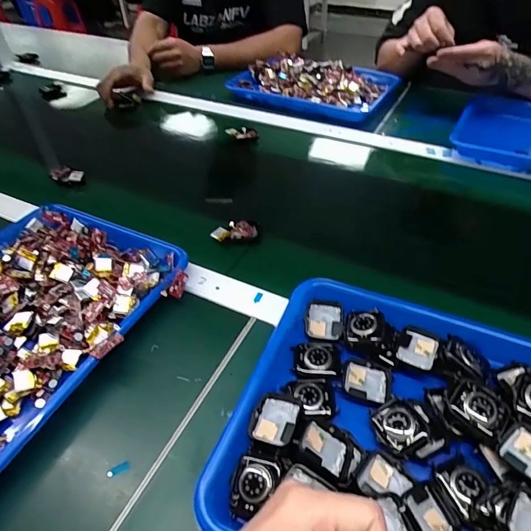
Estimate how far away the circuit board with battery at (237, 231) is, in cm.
53.6
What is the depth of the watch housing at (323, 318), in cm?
39.8
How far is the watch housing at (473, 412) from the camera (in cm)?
31.6
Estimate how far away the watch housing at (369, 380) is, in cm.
35.2
